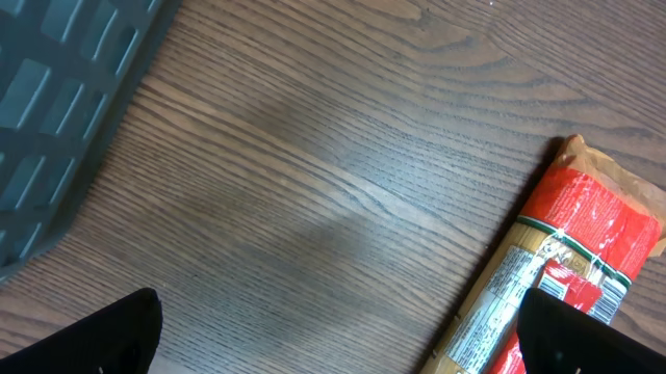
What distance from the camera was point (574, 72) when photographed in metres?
0.236

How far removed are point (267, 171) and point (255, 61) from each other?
0.237ft

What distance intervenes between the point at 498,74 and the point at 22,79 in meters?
0.254

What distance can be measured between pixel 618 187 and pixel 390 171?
0.459 ft

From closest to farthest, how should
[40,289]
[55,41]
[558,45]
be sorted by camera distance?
[55,41] < [40,289] < [558,45]

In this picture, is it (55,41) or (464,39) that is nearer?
(55,41)

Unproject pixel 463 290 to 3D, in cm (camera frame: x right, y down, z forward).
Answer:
(8.8, 7.0, 23.0)

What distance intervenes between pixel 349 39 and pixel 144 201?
0.557ft

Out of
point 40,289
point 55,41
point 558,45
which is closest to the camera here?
point 55,41

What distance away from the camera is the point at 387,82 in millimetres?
226

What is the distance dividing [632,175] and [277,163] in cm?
23.9

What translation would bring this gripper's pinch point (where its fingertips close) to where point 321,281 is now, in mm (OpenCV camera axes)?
(-8, 28, 128)

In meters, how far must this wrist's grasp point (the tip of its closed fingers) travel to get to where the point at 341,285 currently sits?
0.133

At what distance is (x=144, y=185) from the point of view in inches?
8.46

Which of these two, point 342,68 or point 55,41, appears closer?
point 55,41

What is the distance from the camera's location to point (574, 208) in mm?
202

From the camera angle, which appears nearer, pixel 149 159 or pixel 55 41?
pixel 55 41

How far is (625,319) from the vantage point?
23.9 cm

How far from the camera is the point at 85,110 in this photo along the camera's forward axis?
0.159m

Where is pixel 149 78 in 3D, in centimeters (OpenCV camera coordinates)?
(-11.8, -7.0, 21.5)

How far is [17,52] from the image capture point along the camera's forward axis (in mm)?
111

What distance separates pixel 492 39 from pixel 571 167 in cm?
10.0

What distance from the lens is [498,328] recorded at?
0.199 meters

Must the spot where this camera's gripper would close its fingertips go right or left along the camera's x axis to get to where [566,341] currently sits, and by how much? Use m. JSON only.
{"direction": "right", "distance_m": 0.051}

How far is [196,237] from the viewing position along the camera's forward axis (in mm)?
217

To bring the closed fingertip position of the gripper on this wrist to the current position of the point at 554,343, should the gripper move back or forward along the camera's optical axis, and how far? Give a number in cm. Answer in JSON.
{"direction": "back", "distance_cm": 2.0}

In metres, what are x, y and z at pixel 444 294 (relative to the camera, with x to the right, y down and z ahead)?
(0.075, 0.073, 0.229)
